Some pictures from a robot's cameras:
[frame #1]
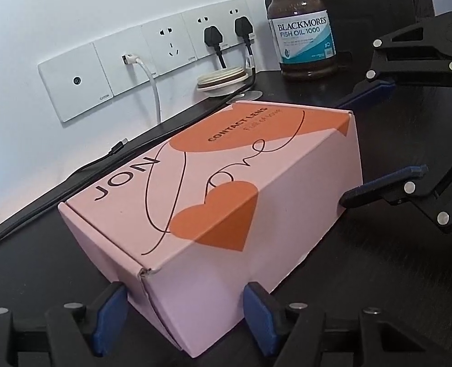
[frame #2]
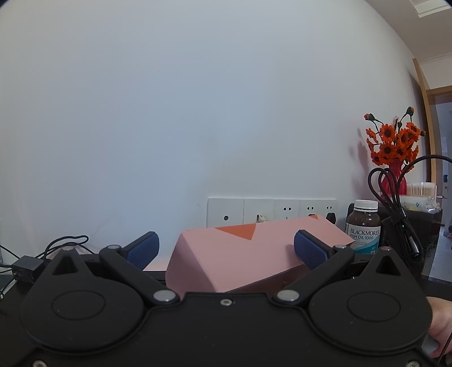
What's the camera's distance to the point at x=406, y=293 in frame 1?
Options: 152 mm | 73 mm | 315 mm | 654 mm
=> 152 mm
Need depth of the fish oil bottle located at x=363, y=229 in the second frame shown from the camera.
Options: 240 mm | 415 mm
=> 415 mm
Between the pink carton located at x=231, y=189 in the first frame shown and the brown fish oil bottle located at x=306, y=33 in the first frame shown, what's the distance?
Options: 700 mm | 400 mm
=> 400 mm
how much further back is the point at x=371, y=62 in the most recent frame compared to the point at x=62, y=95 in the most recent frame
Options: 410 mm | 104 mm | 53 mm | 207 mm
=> 410 mm
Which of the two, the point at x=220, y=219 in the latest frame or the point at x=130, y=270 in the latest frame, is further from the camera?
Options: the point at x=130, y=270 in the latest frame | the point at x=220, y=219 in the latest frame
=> the point at x=220, y=219 in the latest frame
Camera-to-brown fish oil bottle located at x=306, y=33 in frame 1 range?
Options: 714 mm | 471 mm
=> 471 mm
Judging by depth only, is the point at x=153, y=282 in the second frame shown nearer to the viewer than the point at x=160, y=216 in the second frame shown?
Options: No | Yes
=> Yes
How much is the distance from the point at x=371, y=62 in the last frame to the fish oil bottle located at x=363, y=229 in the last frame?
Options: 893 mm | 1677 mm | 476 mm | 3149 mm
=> 893 mm
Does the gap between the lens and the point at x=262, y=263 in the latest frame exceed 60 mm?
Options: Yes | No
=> Yes
